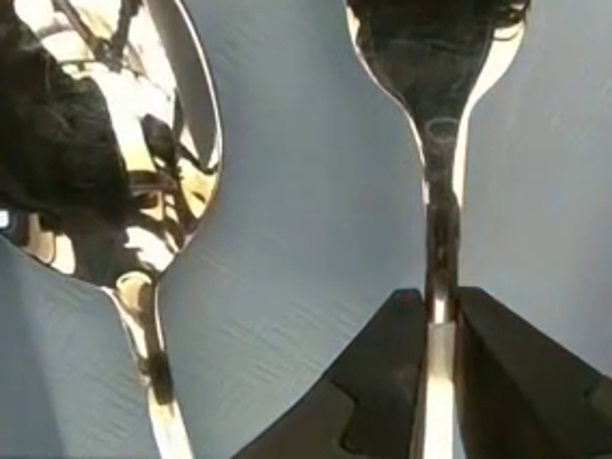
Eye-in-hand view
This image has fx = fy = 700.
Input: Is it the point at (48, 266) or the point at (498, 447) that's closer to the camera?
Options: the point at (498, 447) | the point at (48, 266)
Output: the point at (498, 447)
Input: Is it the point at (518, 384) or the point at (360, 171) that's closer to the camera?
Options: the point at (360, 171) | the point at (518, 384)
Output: the point at (518, 384)
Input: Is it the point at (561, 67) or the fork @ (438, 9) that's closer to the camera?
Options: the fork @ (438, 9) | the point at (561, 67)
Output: the fork @ (438, 9)
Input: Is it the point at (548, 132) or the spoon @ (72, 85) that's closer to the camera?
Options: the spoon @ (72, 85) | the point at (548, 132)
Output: the spoon @ (72, 85)
